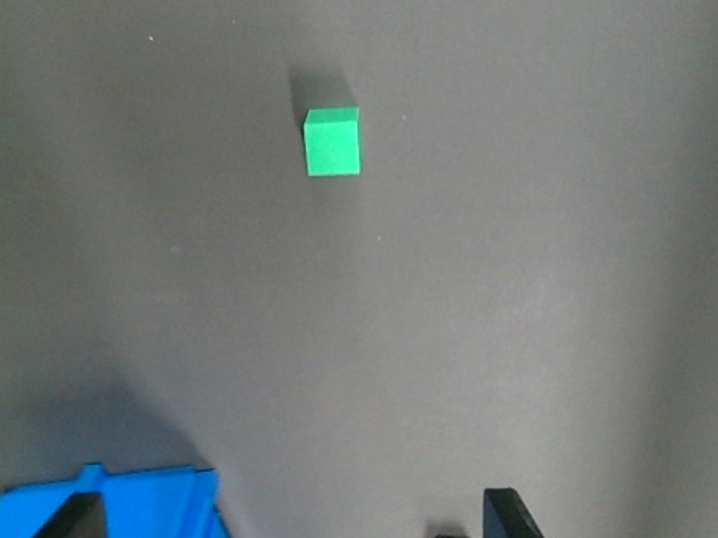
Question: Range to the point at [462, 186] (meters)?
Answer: 0.47

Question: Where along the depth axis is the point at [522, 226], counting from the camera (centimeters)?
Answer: 49

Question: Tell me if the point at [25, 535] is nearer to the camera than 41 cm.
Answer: no

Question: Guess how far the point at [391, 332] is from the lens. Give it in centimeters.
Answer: 54

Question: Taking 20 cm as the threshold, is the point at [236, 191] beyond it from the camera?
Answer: yes

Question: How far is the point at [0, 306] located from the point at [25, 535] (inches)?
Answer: 9

